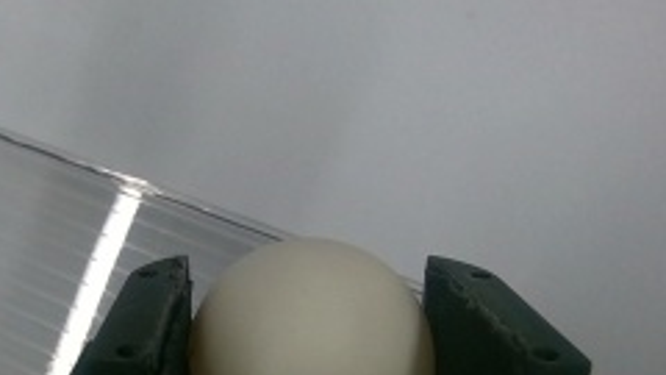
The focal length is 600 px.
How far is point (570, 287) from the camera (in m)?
0.222
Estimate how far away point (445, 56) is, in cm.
22.7
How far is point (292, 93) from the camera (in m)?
0.235
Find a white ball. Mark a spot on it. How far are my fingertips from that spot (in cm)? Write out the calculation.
Where the fingertips would meet: pixel (306, 307), depth ~ 11.4 cm
White ball: pixel (309, 334), depth ~ 7.7 cm
Forward = object depth - fingertip depth = 7.7 - 11.4 = -3.7 cm
Right of the fingertips ~ -0.3 cm
Down from the fingertips ~ 0.1 cm
Total distance = sqrt(forward**2 + right**2 + down**2) = sqrt((-3.7)**2 + (-0.3)**2 + 0.1**2) = 3.7 cm
